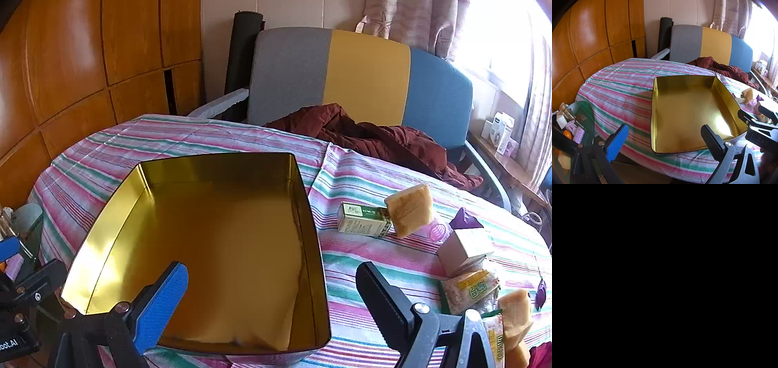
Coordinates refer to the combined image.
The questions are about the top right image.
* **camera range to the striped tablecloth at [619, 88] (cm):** 38.4
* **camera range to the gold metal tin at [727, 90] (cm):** 26.6
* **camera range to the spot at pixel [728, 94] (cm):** 26.2
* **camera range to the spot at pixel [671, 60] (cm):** 103.9
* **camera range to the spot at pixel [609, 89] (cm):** 38.2
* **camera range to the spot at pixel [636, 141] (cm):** 20.7
